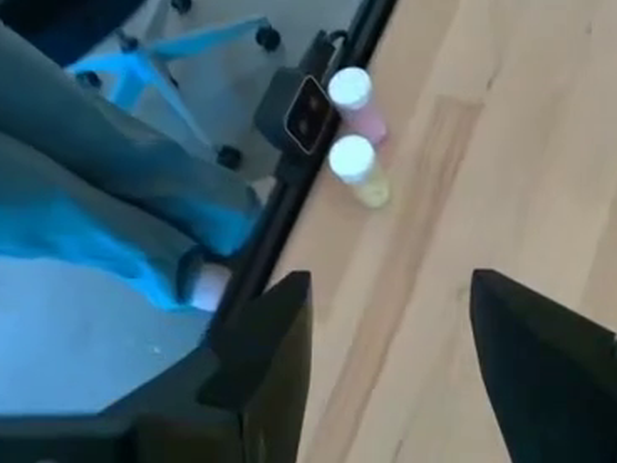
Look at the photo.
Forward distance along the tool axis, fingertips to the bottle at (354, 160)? Approx. 206 millimetres
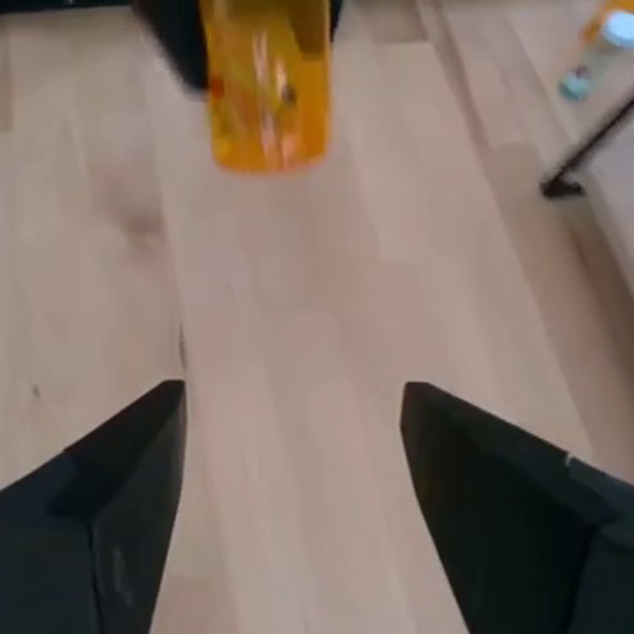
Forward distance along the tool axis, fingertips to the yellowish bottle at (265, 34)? Approx. 71 millimetres
